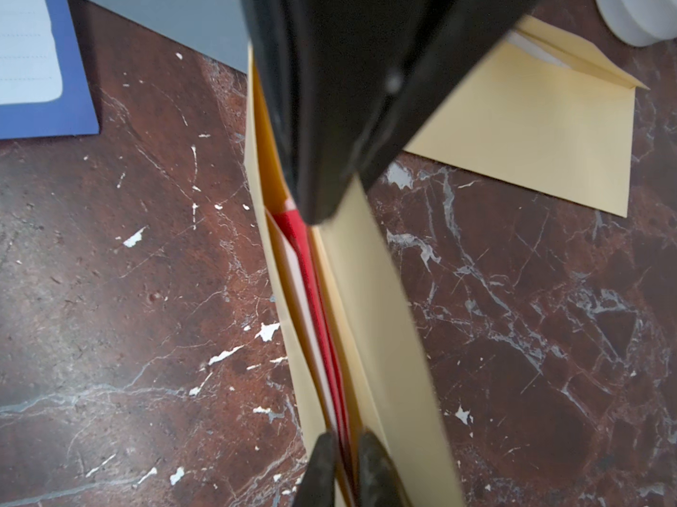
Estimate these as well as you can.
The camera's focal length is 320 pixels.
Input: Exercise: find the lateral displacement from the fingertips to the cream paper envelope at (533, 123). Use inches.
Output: 5.6 inches to the right.
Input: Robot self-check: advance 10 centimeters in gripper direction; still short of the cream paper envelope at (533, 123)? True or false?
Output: True.
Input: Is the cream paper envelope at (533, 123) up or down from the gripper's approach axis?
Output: Up.
